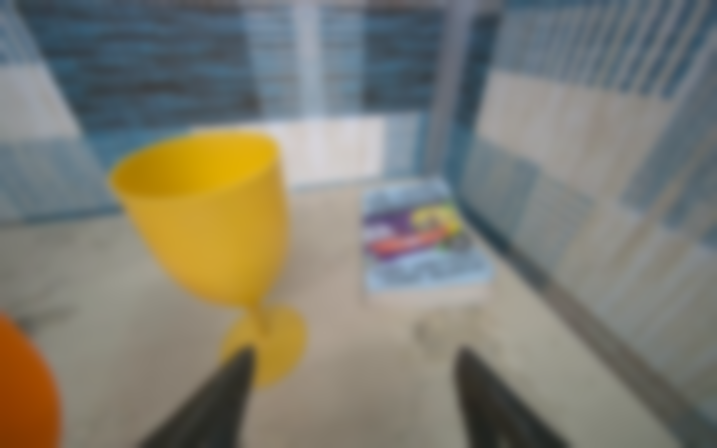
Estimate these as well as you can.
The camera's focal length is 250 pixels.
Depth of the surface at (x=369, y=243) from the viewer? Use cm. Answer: 30.4 centimeters
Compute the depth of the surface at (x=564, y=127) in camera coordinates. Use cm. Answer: 27.1 centimeters
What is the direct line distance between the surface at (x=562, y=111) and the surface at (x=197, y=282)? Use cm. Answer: 36.5 centimeters
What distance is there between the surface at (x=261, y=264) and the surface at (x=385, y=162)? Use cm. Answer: 39.6 centimeters
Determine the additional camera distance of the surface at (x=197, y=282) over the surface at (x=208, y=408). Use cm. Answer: 6.7 centimeters
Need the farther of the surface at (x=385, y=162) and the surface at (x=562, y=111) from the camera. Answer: The surface at (x=385, y=162)
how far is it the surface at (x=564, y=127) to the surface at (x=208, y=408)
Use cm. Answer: 36.3 centimeters
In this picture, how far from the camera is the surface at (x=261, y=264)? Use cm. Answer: 14.5 centimeters
